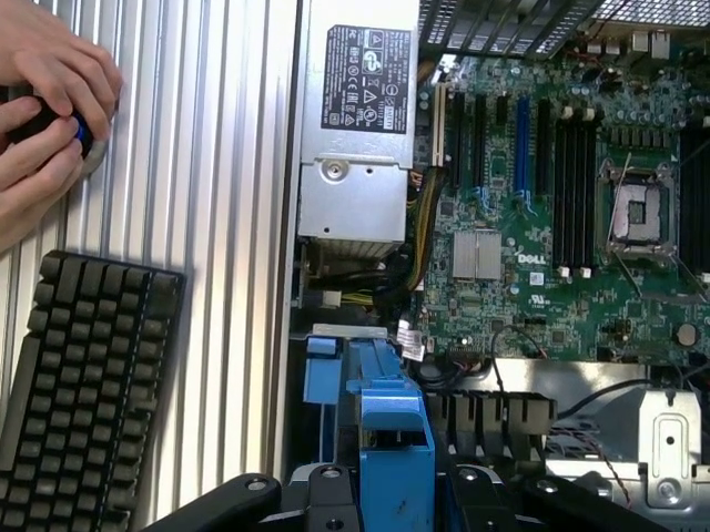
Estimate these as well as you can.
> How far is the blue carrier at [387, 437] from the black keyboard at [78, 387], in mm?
363 millimetres
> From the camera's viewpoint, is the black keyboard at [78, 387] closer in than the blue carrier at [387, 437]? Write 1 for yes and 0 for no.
0
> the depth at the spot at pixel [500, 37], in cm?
39 centimetres, roughly.
